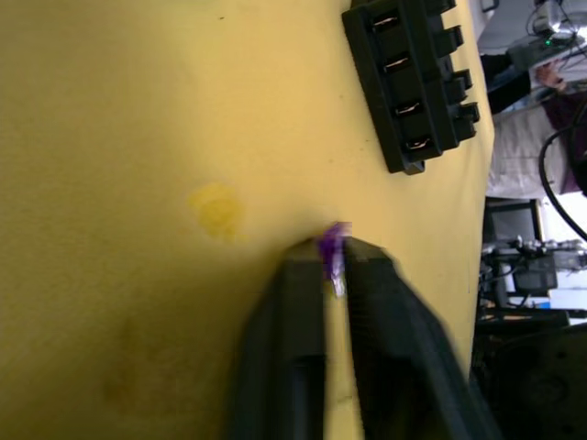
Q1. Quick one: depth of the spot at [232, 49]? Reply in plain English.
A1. Measured from the camera, the spot at [232, 49] is 0.088 metres away.

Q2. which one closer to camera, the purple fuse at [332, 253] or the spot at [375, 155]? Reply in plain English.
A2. Weighing the purple fuse at [332, 253] against the spot at [375, 155] for camera distance, the nearer is the purple fuse at [332, 253].

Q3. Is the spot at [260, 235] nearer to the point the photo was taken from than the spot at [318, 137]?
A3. yes

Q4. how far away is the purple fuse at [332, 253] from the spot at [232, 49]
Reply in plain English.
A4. The distance of the spot at [232, 49] from the purple fuse at [332, 253] is about 0.057 metres.

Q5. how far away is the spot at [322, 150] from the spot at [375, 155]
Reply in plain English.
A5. The spot at [375, 155] and the spot at [322, 150] are 0.046 metres apart.

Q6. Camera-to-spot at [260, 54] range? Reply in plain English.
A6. From the viewpoint of this photo, the spot at [260, 54] is 0.096 metres away.

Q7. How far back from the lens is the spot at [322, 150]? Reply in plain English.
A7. The distance from the camera to the spot at [322, 150] comes out to 0.115 metres.

